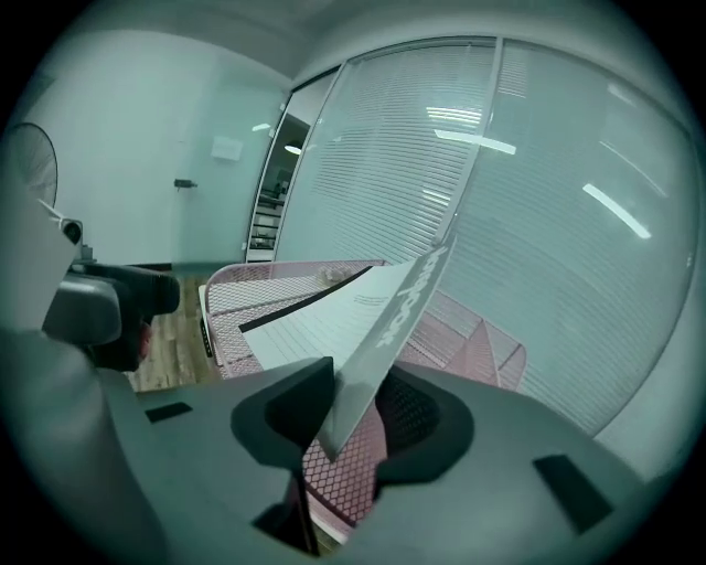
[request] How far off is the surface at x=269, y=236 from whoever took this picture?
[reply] 230.8cm
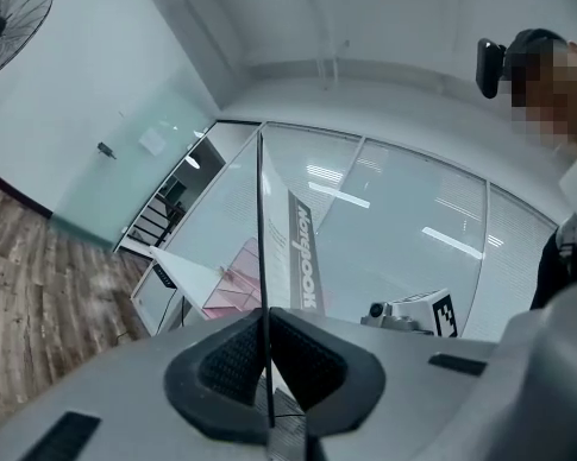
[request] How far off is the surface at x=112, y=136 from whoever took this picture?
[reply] 109.6cm
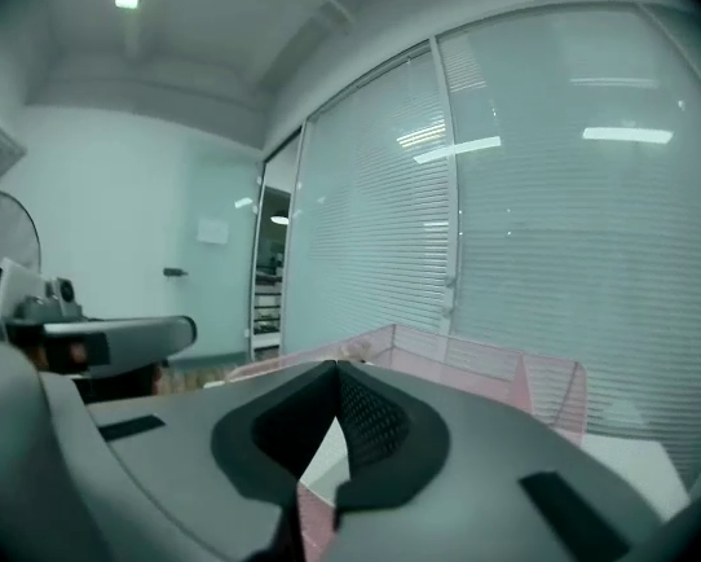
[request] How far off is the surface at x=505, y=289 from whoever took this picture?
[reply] 47.4cm
